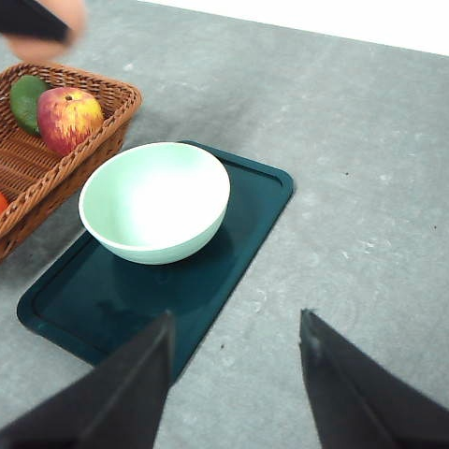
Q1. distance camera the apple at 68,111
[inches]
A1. 17.4

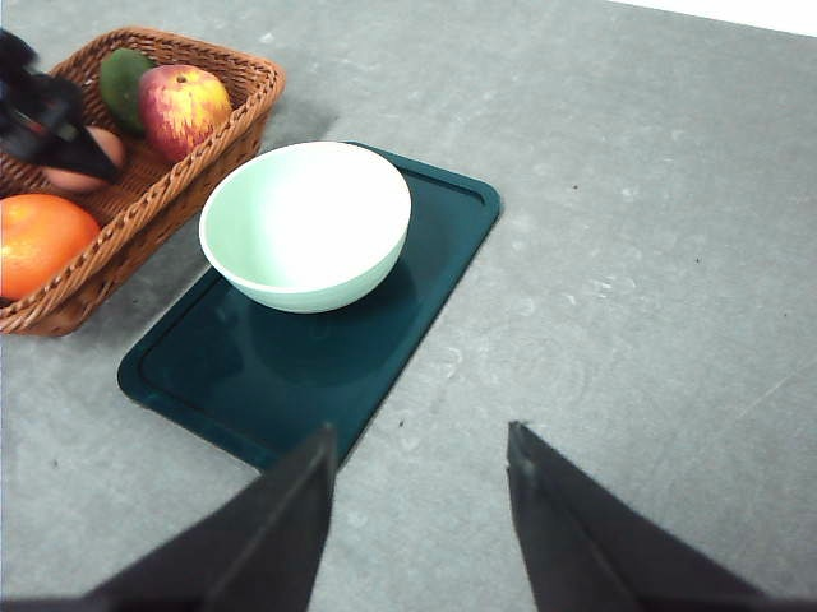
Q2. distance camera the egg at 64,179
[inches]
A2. 16.8

